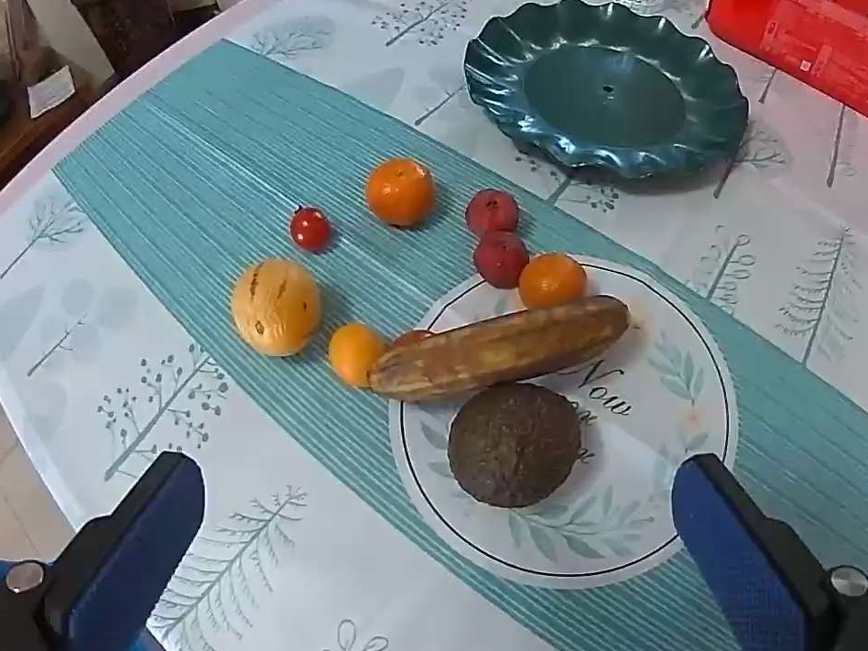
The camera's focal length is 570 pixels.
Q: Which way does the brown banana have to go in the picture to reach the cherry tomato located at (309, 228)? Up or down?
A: up
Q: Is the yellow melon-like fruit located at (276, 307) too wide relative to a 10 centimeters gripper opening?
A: nope
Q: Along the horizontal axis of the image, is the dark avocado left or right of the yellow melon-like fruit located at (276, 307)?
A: right
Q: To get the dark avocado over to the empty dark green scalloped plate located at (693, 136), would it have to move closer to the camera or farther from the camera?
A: farther
